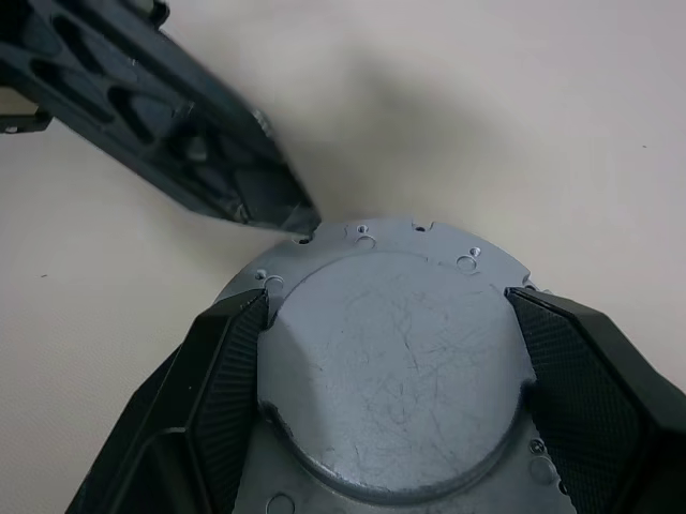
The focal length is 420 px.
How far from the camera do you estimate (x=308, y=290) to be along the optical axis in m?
0.098

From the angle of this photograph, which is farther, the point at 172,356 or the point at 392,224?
the point at 392,224

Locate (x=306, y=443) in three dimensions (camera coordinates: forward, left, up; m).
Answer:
(0.077, 0.006, -0.034)

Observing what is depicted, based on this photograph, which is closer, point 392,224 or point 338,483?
point 338,483

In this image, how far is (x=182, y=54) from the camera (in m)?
0.075

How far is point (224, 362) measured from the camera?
2.72 inches

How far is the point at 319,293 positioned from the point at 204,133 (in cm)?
4.2

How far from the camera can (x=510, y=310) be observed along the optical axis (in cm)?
9.5

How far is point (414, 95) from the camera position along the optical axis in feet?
0.631

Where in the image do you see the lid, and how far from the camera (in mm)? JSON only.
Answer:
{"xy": [397, 359], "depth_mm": 88}

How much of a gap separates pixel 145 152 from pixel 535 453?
0.095 meters

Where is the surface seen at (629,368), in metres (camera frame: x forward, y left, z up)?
(0.063, -0.044, -0.017)

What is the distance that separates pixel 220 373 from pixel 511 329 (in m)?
0.062

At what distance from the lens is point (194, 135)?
0.272 ft

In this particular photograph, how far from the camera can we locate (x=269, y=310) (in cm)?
9.9

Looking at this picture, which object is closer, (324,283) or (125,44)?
(125,44)

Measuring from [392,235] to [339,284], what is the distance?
0.076 ft

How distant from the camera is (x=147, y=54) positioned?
7.2 cm
